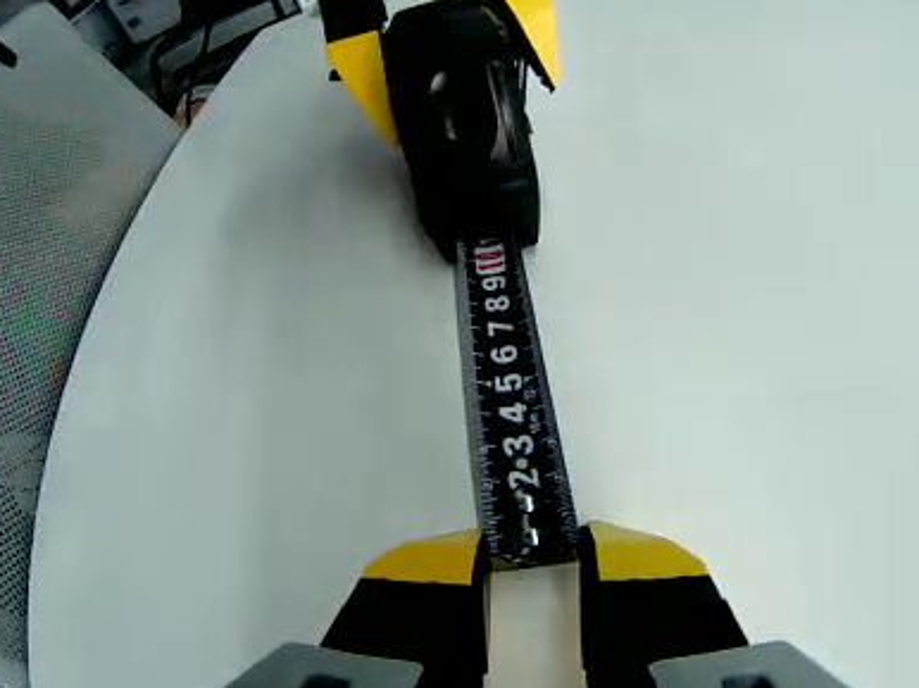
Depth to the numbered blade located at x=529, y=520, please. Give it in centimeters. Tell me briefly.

Measured from the camera, the numbered blade located at x=529, y=520 is 11 centimeters away.

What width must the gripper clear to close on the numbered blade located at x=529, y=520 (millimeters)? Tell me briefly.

The estimated width of the numbered blade located at x=529, y=520 is 23 millimeters.

